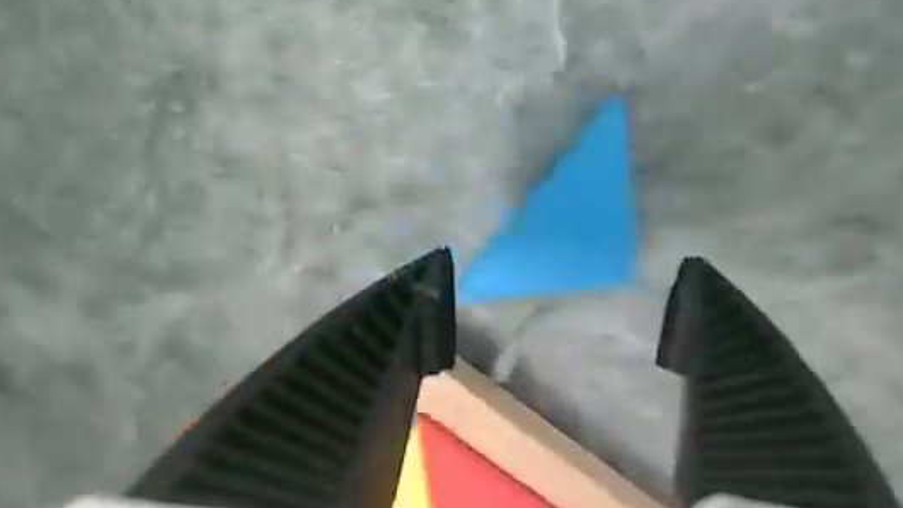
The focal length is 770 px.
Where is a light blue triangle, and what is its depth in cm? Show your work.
Pixel: (571, 224)
Opposite edges: (528, 190), (633, 279)
Apparent size = sqrt((633 - 528)^2 + (279 - 190)^2) = 138 px
Real size ≈ 2.8 cm
Depth = focal length * real size / apparent size = 770 * 2.8 / 138 = 15.6 cm
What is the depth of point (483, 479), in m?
0.16
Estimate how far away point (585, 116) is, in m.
0.15
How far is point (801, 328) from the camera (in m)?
0.16
